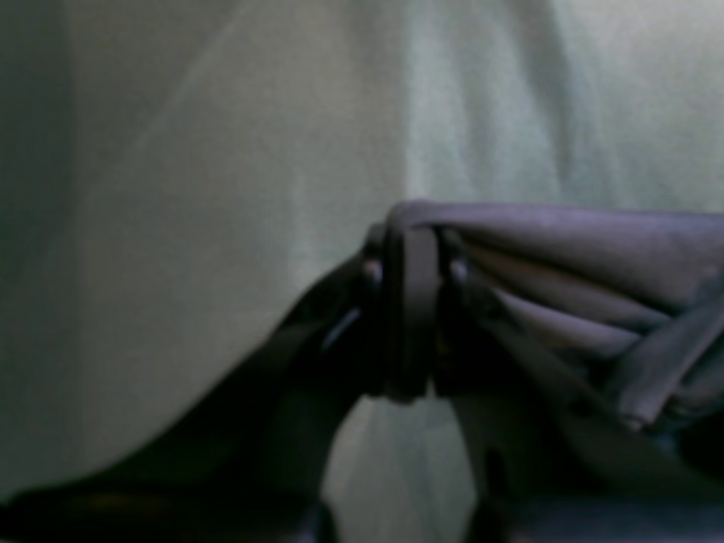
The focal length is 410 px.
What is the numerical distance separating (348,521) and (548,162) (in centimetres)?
16.5

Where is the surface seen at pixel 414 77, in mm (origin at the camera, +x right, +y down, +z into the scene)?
(23, -84, 176)

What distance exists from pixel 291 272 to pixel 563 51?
15.9 centimetres

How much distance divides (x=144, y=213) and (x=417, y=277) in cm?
11.5

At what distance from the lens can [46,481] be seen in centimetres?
14.5

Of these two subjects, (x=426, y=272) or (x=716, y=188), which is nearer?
(x=426, y=272)

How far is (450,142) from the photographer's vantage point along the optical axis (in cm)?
17.2

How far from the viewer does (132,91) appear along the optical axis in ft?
0.551

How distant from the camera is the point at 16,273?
155mm

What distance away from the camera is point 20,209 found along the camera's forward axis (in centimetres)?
15.8

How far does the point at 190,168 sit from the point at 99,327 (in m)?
0.066

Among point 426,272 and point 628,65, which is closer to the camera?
point 426,272

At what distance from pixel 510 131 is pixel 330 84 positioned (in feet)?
0.260

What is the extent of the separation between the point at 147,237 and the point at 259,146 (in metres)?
0.054

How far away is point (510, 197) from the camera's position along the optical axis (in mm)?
169

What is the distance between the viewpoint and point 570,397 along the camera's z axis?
6.1 centimetres

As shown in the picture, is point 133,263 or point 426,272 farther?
point 133,263

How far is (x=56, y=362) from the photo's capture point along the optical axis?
0.151m

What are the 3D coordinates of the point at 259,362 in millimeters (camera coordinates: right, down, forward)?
(-17, 16, 73)

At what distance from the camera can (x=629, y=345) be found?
15.7cm

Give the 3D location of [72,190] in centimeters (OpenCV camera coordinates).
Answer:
(-10.5, -3.0, 16.1)
